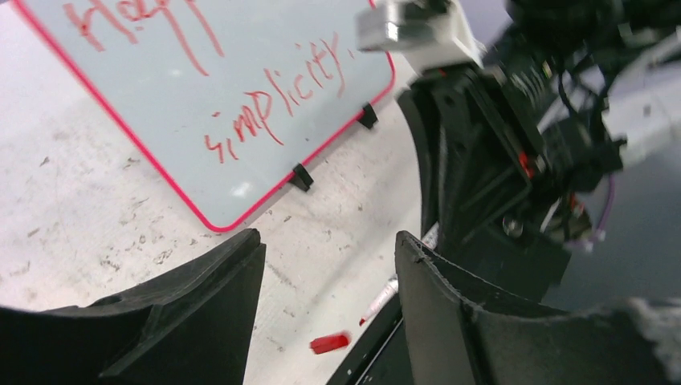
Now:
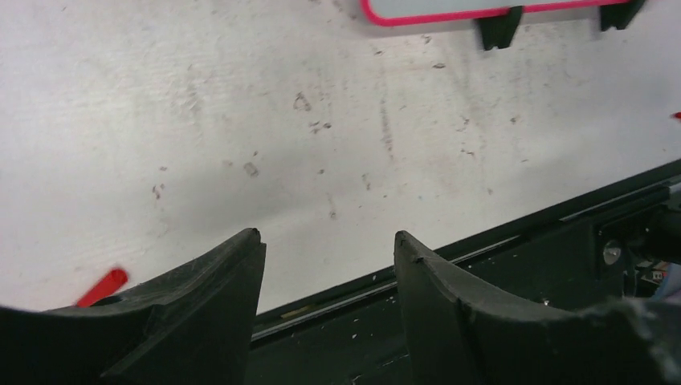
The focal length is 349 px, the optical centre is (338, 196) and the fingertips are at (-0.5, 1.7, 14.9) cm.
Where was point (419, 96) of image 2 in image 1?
[287, 242]
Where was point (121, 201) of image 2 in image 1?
out of view
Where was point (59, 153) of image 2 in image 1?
out of view
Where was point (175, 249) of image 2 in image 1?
out of view
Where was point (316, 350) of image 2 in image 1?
out of view
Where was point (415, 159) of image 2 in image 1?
[311, 276]
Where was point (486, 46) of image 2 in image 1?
[304, 189]
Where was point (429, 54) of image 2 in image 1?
[277, 218]
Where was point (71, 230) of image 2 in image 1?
out of view
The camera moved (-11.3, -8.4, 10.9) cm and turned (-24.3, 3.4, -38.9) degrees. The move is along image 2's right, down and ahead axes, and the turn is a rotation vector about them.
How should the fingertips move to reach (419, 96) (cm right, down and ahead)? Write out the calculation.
In image 1: (287, 242)
Lens distortion: small
Corrected for the turn = (287, 242) rotated by (24.3, -3.4, 38.9) degrees = (296, 48)
Parallax in x = 296 − 419 = -123 px
Pixels from centre = 296 − 338 = -42 px
Depth = (focal length × move right − pixels from centre × move ahead) ÷ parallax = (349 × (-11.3) − (-42) × 10.9) ÷ (-123) = (-3943.7 − (-457.8)) ÷ (-123) = -3485.9 ÷ (-123) = 28.3 cm
Right of the camera = (x − centre x) × depth ÷ focal length = (419 − 338) × 28.3 ÷ 349 = 6.6 cm
Down from the camera = (y − centre y) × depth ÷ focal length = (96 − 196) × 28.3 ÷ 349 = -8.1 cm
Offset = (right, down, depth) − fingertips = (6.6, -8.1, 28.3) − (-0.5, 1.7, 14.9) = (7.1, -9.8, 13.4) cm
Between the fingers? no
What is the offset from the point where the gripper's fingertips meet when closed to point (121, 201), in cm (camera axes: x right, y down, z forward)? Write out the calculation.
In image 1: out of view, so can't triangulate
Estimated depth ≈ 21.8 cm
Right of the camera = (x − centre x) × depth ÷ focal length = (121 − 338) × 21.8 ÷ 349 = -13.6 cm
Down from the camera = (y − centre y) × depth ÷ focal length = (201 − 196) × 21.8 ÷ 349 = 0.3 cm
Offset = (right, down, depth) − fingertips = (-13.6, 0.3, 21.8) − (-0.5, 1.7, 14.9) = (-13.1, -1.4, 6.9) cm
Between the fingers? no
